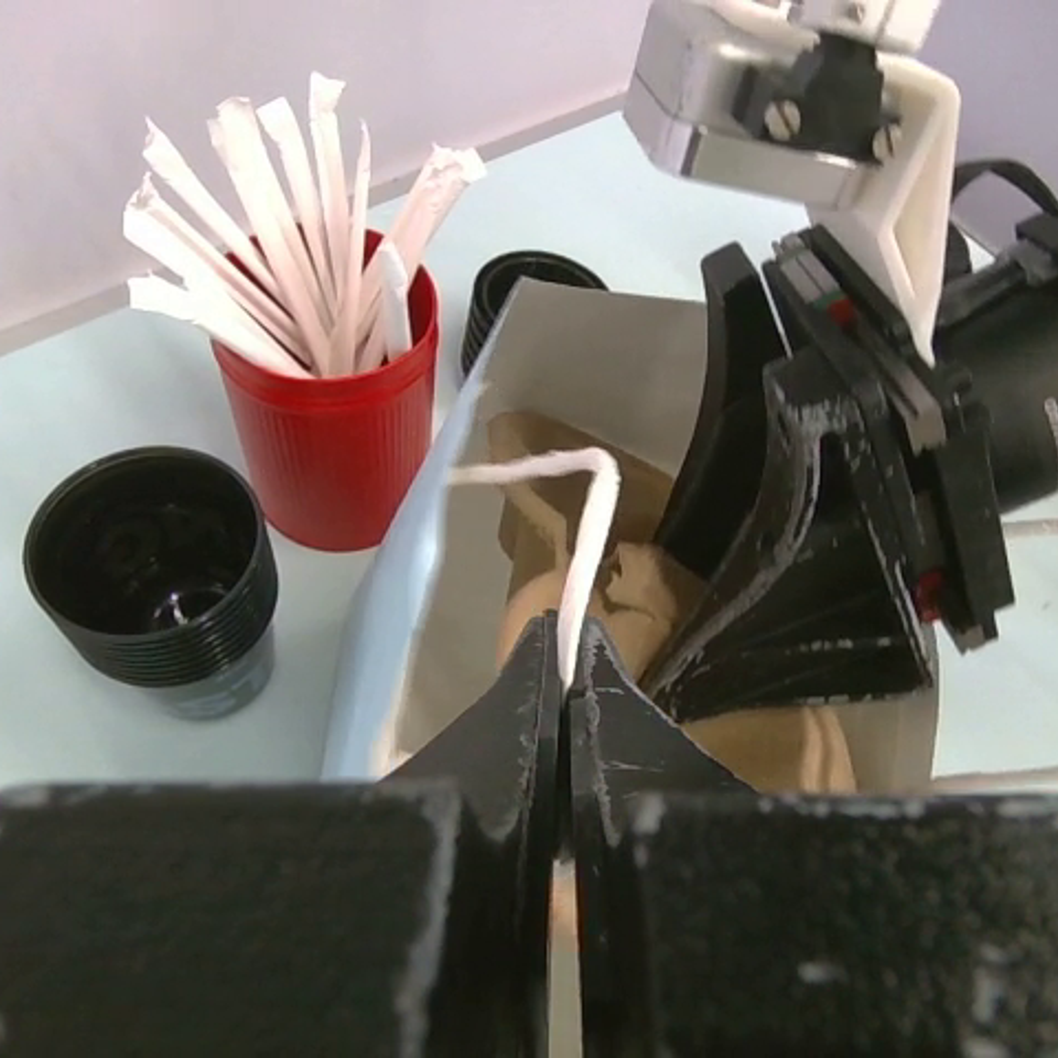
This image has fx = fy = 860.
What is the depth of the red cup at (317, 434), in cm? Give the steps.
True size ≈ 10.4 cm
Edges: (248, 460), (432, 394)
Size in pixels = sqrt((432 - 248)^2 + (460 - 394)^2) = 195 px
Depth = focal length * true size / size in pixels = 860 * 10.4 / 195 = 45.9 cm
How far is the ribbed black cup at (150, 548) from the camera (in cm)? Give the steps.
True size ≈ 10.0 cm
Edges: (150, 448), (150, 686)
Size in pixels = 686 - 448 = 238 px
Depth = focal length * true size / size in pixels = 860 * 10.0 / 238 = 36.1 cm
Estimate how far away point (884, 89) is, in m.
0.141
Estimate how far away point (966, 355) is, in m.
0.187
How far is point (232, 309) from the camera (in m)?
0.369
